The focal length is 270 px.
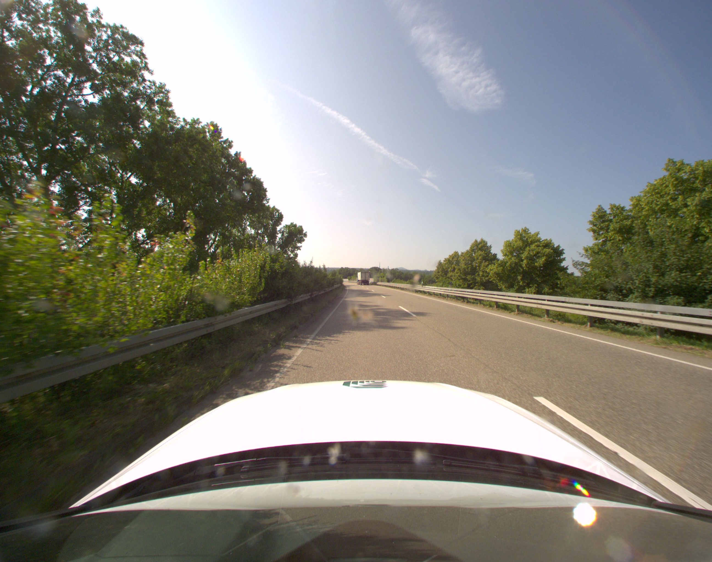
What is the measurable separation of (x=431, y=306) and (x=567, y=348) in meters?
9.63

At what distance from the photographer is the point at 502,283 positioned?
29926 millimetres

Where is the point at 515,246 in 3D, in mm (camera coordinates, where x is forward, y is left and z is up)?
(28912, -16738, 3520)

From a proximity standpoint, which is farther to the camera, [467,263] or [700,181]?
[467,263]

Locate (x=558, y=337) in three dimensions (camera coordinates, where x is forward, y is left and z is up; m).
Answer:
(6.93, -5.13, -1.49)

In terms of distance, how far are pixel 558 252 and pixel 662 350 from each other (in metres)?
26.9

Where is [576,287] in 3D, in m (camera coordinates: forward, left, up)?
(10.96, -8.85, -0.34)

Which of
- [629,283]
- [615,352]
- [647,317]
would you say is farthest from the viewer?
[629,283]

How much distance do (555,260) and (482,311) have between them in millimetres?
19517

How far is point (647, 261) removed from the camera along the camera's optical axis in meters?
8.41

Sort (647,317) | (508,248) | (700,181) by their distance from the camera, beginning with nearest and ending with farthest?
(647,317), (700,181), (508,248)

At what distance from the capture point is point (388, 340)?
669 cm

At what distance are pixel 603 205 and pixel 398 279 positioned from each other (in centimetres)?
5830

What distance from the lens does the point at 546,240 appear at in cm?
2780

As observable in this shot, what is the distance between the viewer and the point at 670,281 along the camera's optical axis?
25.5 ft

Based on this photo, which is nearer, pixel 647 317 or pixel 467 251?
pixel 647 317

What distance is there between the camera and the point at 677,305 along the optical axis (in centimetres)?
757

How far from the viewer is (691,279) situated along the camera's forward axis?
7.61 m

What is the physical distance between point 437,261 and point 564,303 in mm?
52776

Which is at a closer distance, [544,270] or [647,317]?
[647,317]

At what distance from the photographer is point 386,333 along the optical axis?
7.61m

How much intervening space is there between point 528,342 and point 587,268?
6.97m

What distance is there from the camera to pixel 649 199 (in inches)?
580
